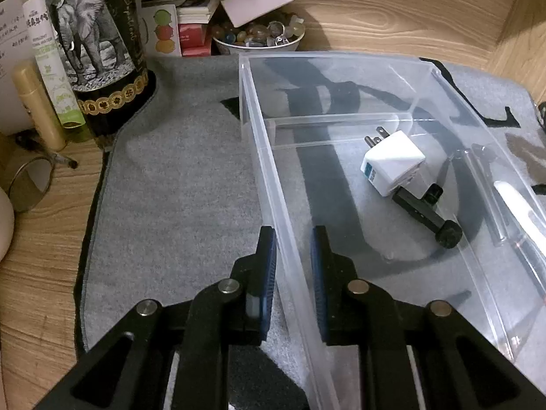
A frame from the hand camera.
Looking at this photo's reflection in a mirror, which side of the picture is the white plug on, right or left?
A. left
B. right
-> A
If x increases rightward in the image, is the image x of the white plug minus the image x of the dark bottle at column 94, row 28 negative or positive?
A. negative
B. positive
-> B
Going straight to the dark bottle at column 94, row 28 from the black cylinder at column 425, row 213, does the wrist move toward the image's right or left side?
A. right
B. left
-> B
